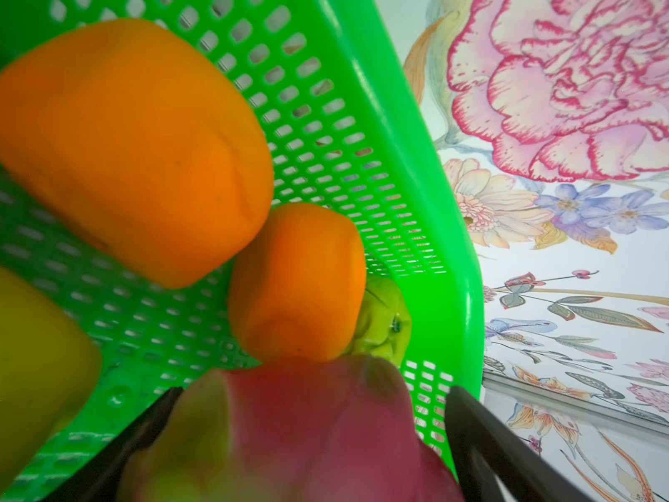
the spot at pixel column 478, row 84 or the spot at pixel column 604, row 411 farther away = The spot at pixel column 604, row 411
the spot at pixel column 596, row 88 camera range = 15.0 cm
measured depth of the spot at pixel column 511, row 426 = 70.9 cm
